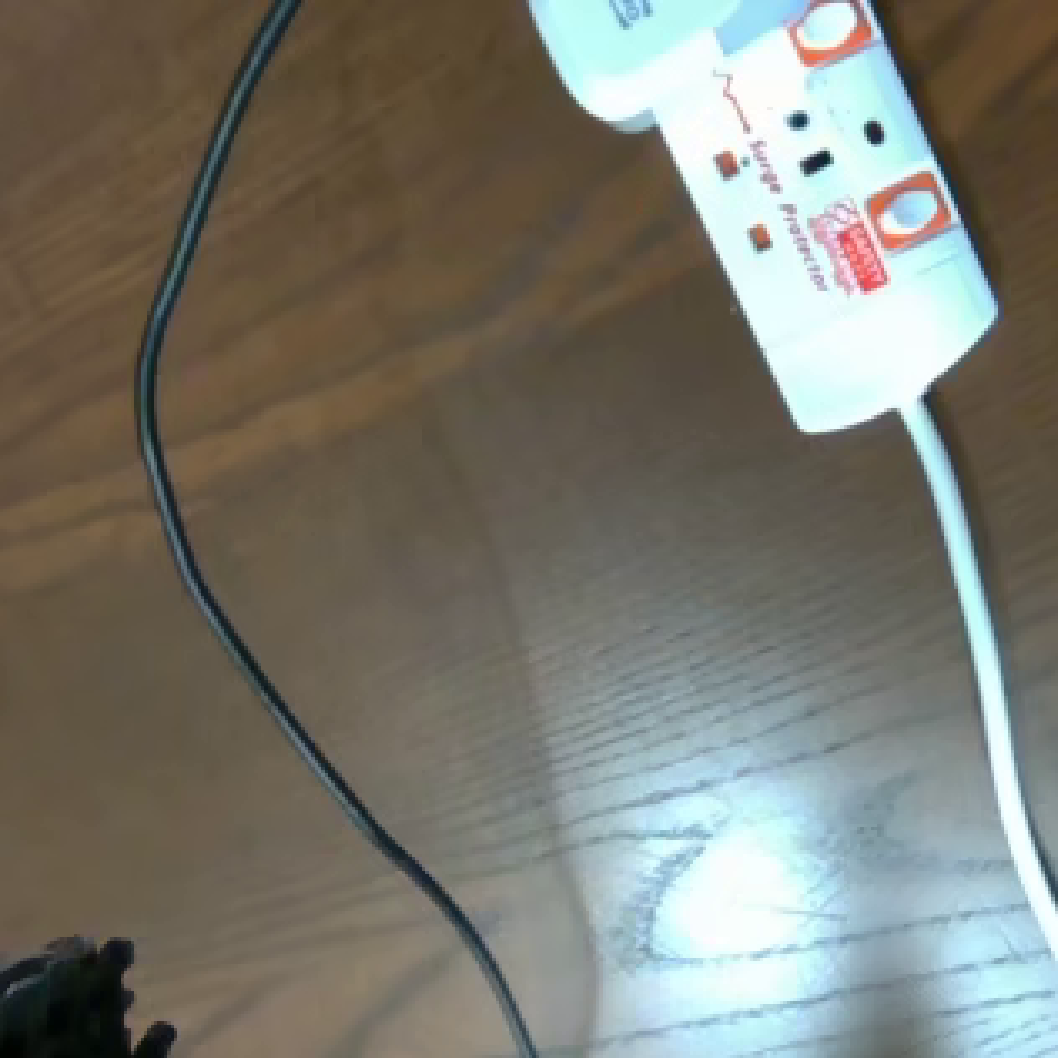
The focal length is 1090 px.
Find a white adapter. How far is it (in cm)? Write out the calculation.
Position in the image: (758, 78)
Edge pixels: (701, 217), (900, 81)
Size in the image = √((900 − 701)² + (217 − 81)²) = 241 px
Real size ≈ 6.5 cm
Distance from the camera = focal length × real size ÷ size in the image = 1090 × 6.5 ÷ 241 = 29.4 cm
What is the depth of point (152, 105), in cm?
36.0
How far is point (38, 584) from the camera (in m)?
0.41
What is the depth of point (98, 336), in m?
0.38
